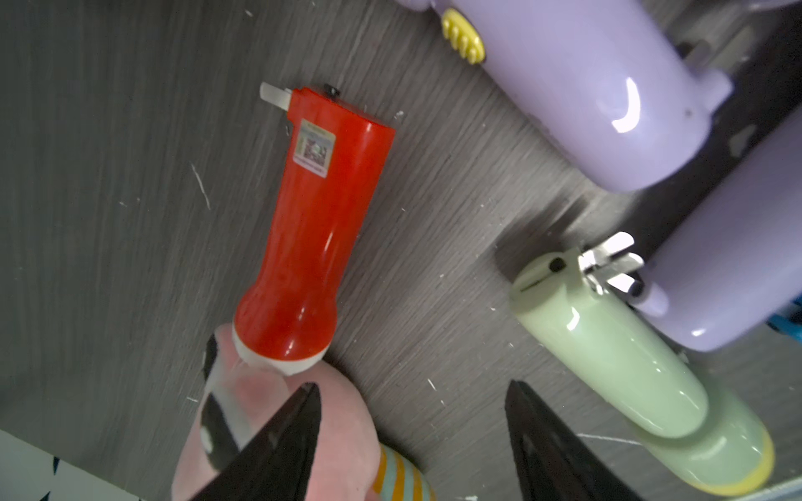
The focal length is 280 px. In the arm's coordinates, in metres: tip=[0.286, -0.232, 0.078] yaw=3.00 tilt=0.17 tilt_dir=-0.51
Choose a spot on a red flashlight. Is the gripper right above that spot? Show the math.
Red flashlight: pixel (285, 319)
Where the gripper would land: (427, 291)
Gap right in the picture ≈ -0.058 m
Gap up in the picture ≈ 0.006 m, after correcting for the viewing angle (in raw pixels, the point is below the landing spot)
Picture right, in the arm's axes = (cos(yaw), sin(yaw)) = (cos(3.00), sin(3.00)) = (-0.990, 0.141)
Picture up, in the arm's axes = (-sin(yaw), cos(yaw)) = (-0.141, -0.990)
Move = gap right * picture right + gap up * picture up = -0.058 * (-0.990, 0.141) + 0.006 * (-0.141, -0.990) = (0.057, -0.014) m
Target = tip + move = (0.286, -0.232) + (0.057, -0.014) = (0.343, -0.246) m
Distance to move = sqrt(0.057^2 + (-0.014)^2) = 0.059 m
Lined up (within 0.02 m)? 0.059 >= 0.02, so no
